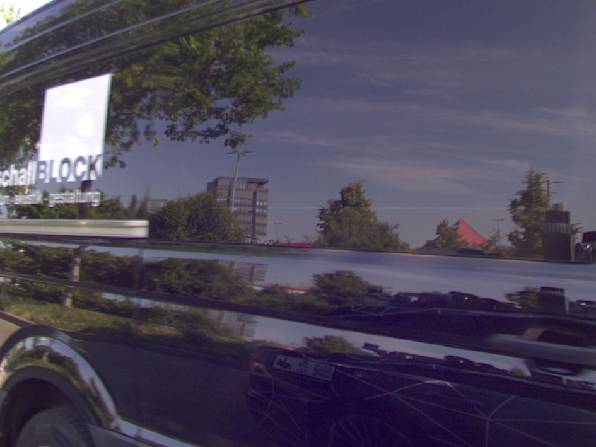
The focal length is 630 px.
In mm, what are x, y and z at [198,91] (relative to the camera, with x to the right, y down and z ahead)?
(-341, -437, 2126)

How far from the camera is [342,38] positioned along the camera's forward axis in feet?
5.35

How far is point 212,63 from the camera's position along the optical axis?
6.63 ft

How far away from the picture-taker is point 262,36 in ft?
6.33

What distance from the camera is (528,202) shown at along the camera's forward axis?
142 cm

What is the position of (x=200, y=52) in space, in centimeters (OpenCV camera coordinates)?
(-34, -58, 215)

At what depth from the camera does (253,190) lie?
1948 millimetres

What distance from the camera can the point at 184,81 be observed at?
7.05 feet

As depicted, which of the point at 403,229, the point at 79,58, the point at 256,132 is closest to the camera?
the point at 403,229

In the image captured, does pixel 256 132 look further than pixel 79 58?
No

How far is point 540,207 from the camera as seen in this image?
1.40m

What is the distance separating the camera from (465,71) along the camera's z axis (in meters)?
1.55

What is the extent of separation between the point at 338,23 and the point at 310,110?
0.81 ft

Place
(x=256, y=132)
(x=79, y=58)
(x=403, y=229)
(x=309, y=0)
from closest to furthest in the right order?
1. (x=403, y=229)
2. (x=309, y=0)
3. (x=256, y=132)
4. (x=79, y=58)

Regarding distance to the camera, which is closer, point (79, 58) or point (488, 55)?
point (488, 55)

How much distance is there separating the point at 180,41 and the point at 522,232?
4.08ft

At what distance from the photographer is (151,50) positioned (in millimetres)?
2264

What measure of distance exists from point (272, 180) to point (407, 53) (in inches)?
21.4

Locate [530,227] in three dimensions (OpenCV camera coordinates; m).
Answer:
(0.50, 0.01, 1.41)

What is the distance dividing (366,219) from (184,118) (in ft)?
2.53

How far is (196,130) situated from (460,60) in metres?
0.89

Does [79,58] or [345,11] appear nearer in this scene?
[345,11]

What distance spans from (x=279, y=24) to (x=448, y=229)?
2.64 ft
